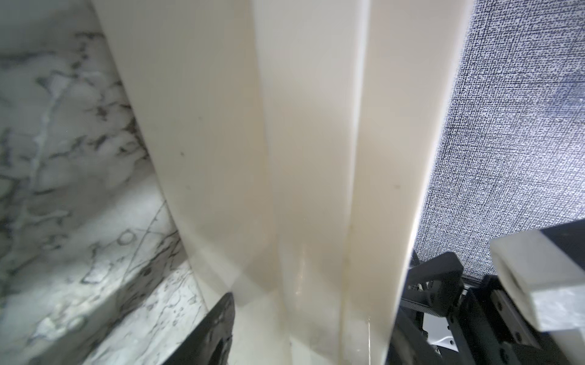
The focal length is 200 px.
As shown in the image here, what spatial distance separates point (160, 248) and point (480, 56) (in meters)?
0.550

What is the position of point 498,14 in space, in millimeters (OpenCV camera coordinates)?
(333, -270, 340)

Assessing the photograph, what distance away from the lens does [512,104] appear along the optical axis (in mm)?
389

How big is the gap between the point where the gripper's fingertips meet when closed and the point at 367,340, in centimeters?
3.2

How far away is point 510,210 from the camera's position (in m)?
0.479

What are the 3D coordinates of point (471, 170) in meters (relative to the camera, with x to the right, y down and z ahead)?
(0.405, -0.034, 0.480)

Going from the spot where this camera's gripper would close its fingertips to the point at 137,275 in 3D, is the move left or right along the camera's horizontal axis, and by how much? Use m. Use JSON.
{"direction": "left", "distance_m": 0.060}

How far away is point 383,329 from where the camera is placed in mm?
71

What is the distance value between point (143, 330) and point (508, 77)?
58.6 cm

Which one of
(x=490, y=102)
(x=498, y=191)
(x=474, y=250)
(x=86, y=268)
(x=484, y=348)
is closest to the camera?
(x=86, y=268)

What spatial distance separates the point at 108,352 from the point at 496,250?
0.172 meters

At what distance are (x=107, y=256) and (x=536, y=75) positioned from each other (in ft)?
1.943

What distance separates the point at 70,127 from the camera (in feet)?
0.171

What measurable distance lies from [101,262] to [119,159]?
3.1 centimetres

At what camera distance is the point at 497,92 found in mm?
391

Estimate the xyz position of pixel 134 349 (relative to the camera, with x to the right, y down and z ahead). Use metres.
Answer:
(-0.066, 0.061, 0.081)

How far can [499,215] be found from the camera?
19.53 inches

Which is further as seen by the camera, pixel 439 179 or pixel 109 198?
pixel 439 179

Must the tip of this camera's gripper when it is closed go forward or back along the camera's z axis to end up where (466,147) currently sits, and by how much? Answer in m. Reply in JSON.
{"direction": "forward", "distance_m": 0.367}

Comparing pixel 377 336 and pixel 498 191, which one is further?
pixel 498 191

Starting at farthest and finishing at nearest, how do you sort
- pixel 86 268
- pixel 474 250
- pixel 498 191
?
pixel 474 250 > pixel 498 191 > pixel 86 268

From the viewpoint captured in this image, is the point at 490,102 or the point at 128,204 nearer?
the point at 128,204

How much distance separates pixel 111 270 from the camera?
68mm

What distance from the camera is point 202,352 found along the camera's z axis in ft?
0.216

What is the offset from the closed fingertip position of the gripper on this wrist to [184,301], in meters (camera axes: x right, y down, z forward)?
(-0.056, 0.002, 0.003)

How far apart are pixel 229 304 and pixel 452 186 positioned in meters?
0.599

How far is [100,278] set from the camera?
0.214 ft
